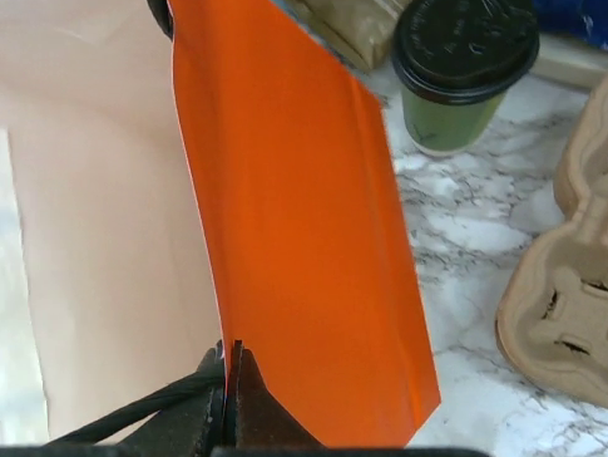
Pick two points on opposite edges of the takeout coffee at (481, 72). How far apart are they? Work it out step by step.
Actual size ≈ 8.0 cm
Edge pixels: (395, 72), (528, 72)
Apparent size = 528 - 395 = 133 px
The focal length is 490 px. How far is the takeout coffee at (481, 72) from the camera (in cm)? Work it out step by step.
Depth = focal length × actual size / apparent size = 490 × 8.0 / 133 = 29.5 cm
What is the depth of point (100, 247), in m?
0.215
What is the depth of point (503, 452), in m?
0.377
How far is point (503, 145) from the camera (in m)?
0.403
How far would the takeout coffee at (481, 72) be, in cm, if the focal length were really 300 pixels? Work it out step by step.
Depth = focal length × actual size / apparent size = 300 × 8.0 / 133 = 18.0 cm
